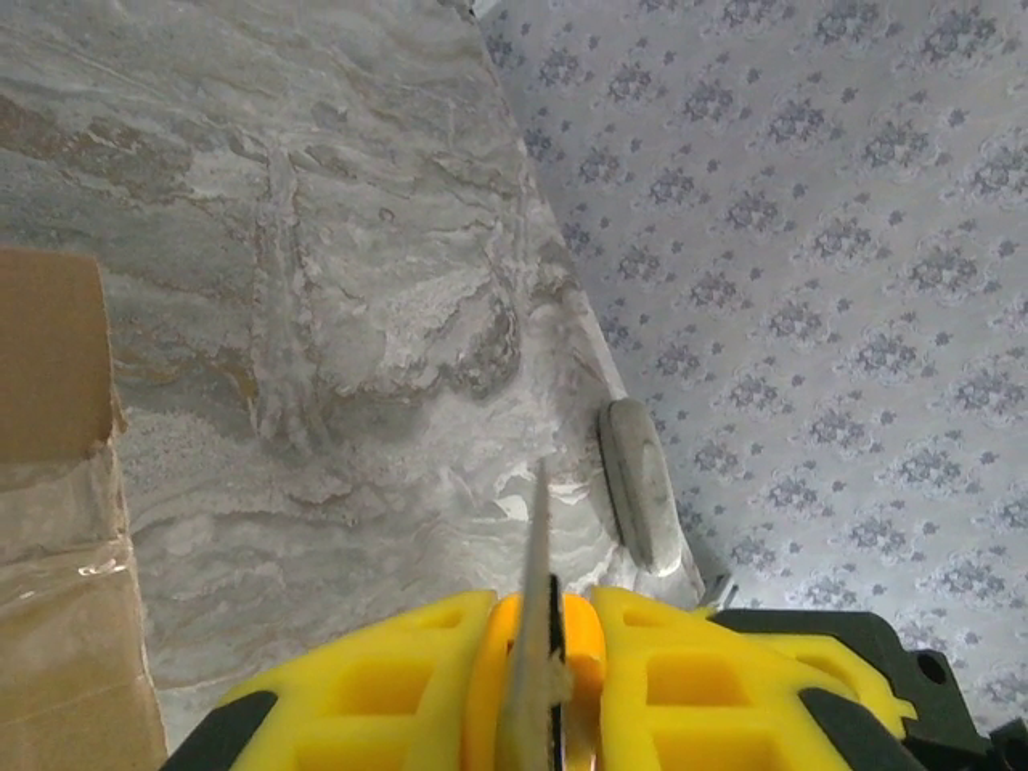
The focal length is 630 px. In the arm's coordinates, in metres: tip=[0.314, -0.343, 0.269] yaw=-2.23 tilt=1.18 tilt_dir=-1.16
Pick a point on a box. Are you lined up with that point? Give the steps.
Box: at (76, 689)
Where the gripper would land if it went straight down: (36, 682)
Offset right in the picture ~ -0.032 m (measured in the arm's xy plane; from this camera angle, the point appears right of the landing spot)
Offset up in the picture ~ -0.009 m
Picture right, in the arm's axes = (cos(yaw), sin(yaw)) = (cos(-2.23), sin(-2.23)) = (-0.612, -0.790)
Picture up, in the arm's axes = (-sin(yaw), cos(yaw)) = (0.790, -0.612)
Move = offset right * picture right + offset up * picture up = -0.032 * (-0.612, -0.790) + (-0.009) * (0.790, -0.612) = (0.012, 0.031) m
Goal = tip + move = (0.314, -0.343) + (0.012, 0.031) = (0.326, -0.312) m
Distance to move = sqrt(0.012**2 + 0.031**2) = 0.033 m
Lined up (within 0.02 m)? 0.033 >= 0.02, so no
